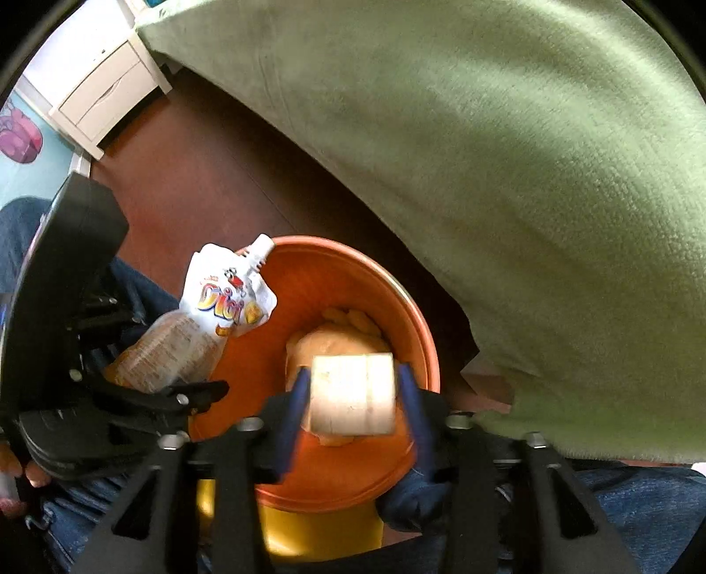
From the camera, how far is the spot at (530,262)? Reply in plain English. The spot at (530,262) sits 11.9 centimetres from the camera.
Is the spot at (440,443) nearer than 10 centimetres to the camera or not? Yes
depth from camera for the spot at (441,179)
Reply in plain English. The depth of the spot at (441,179) is 13.3 centimetres.
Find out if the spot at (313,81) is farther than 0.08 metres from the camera Yes
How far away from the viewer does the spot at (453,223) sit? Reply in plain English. Seen from the camera, the spot at (453,223) lies at a depth of 15.4 centimetres.
